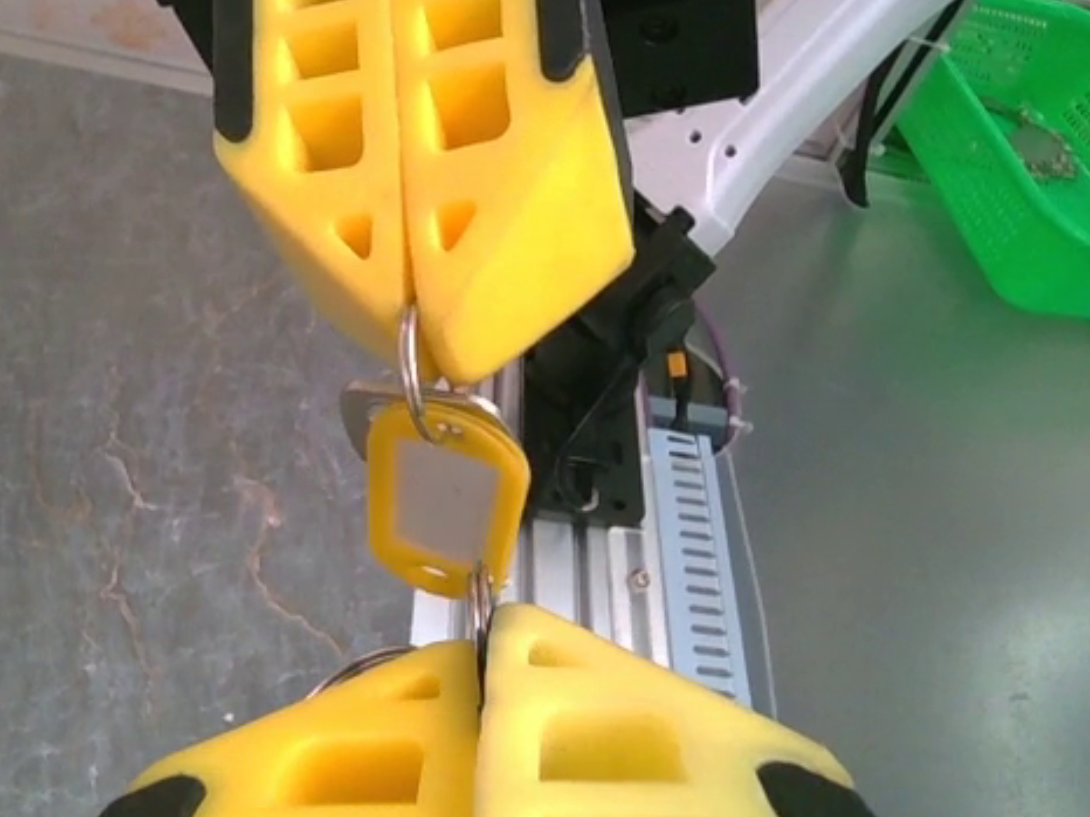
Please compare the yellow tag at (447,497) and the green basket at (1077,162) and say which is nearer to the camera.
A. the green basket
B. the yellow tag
B
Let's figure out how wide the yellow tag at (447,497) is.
2.0 centimetres
